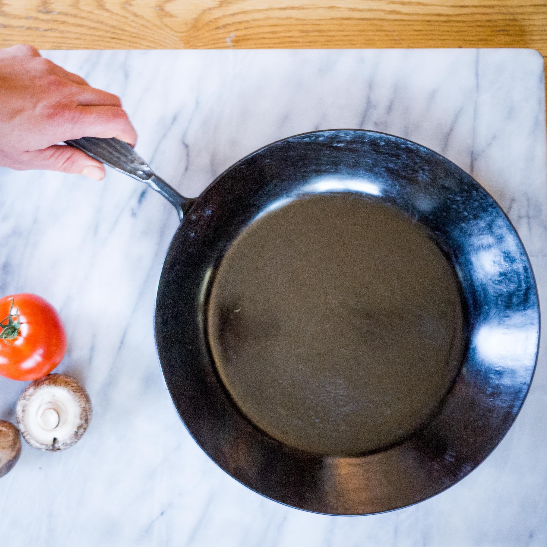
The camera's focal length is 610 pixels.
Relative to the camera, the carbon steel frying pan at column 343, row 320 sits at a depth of 468 millimetres.
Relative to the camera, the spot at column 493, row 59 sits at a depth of 490 millimetres.
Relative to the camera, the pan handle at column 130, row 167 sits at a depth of 425 millimetres.
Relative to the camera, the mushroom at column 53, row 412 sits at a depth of 438 millimetres.
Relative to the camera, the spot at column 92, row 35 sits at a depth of 506 millimetres.
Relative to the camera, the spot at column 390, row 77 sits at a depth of 488 millimetres.
